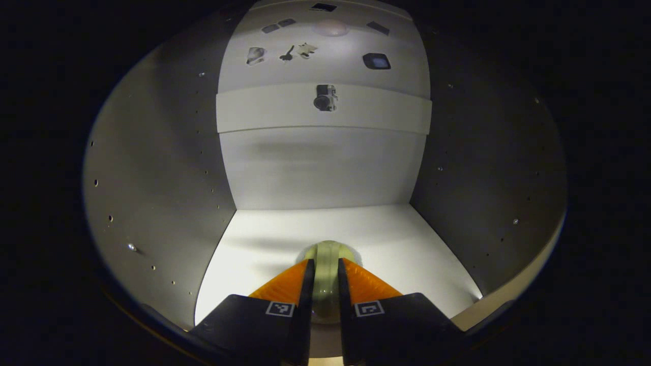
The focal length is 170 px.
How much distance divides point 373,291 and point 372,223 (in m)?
0.188

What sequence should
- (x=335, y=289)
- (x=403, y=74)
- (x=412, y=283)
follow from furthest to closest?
1. (x=403, y=74)
2. (x=412, y=283)
3. (x=335, y=289)

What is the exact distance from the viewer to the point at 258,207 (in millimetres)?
290

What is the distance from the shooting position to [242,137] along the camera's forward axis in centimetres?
22.1

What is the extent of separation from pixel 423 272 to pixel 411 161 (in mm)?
212

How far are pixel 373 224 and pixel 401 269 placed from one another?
104 mm

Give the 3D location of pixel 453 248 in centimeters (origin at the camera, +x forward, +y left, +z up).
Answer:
(17.3, -19.8, -11.0)

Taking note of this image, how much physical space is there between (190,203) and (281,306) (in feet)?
0.557

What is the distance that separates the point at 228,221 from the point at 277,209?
9.8cm

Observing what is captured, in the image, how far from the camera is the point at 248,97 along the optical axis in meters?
0.189

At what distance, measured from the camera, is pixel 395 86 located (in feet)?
0.648

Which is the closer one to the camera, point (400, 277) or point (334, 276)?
point (334, 276)

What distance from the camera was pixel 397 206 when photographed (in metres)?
0.308

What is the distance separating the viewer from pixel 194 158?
15.4 centimetres

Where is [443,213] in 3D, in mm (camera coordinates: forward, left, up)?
(209, -194, -52)

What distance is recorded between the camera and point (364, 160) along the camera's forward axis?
0.845 ft

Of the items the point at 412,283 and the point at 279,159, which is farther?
the point at 279,159

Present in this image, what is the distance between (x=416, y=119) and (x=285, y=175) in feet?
0.818

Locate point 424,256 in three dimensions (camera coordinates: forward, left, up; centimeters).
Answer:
(18.0, -14.4, -11.6)

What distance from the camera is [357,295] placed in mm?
78

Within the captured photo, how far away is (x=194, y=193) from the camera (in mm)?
156

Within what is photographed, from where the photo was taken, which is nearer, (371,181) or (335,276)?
(335,276)

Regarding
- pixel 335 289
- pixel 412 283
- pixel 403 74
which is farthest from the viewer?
pixel 403 74
